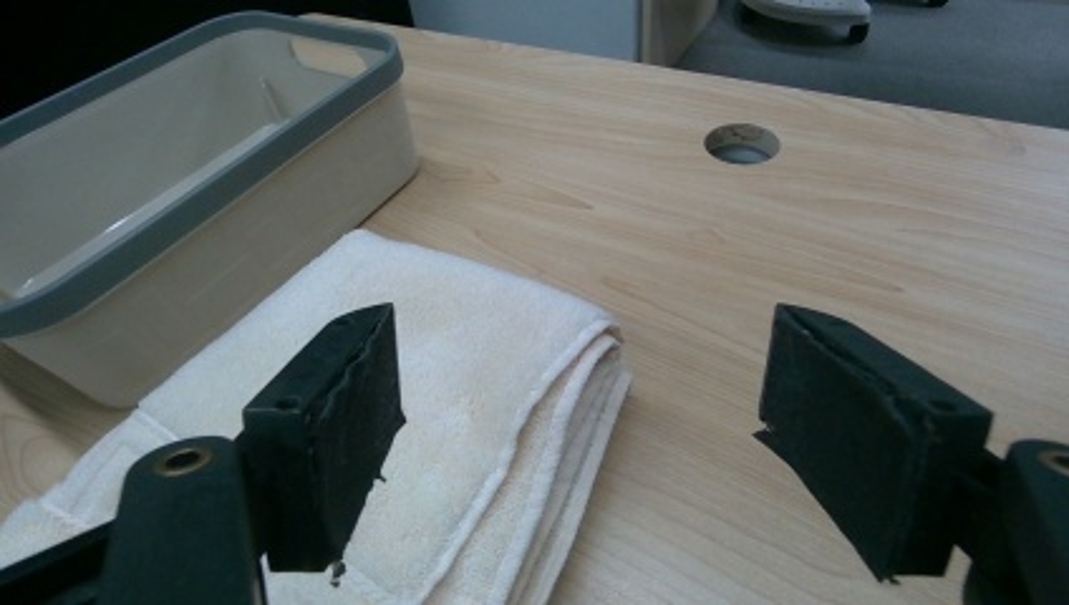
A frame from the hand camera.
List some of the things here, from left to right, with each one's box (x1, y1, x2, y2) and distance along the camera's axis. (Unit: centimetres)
- white folded towel: [0, 232, 630, 602]; 20.3 cm
- beige plastic basket: [0, 13, 419, 406]; 40.9 cm

